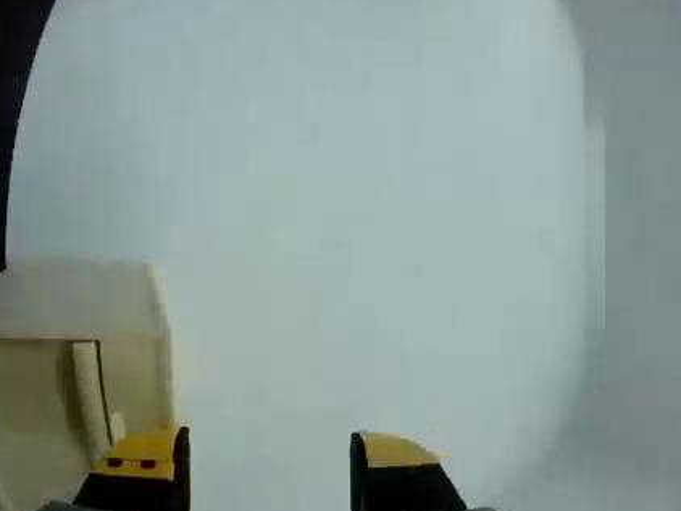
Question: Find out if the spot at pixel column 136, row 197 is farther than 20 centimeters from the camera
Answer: yes

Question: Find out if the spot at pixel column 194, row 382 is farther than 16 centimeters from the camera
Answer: yes

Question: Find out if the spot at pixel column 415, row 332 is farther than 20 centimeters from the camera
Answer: yes

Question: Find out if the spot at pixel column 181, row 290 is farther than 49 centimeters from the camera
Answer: no

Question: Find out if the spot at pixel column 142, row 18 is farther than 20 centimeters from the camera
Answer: yes

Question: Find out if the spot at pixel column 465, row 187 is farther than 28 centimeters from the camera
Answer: yes

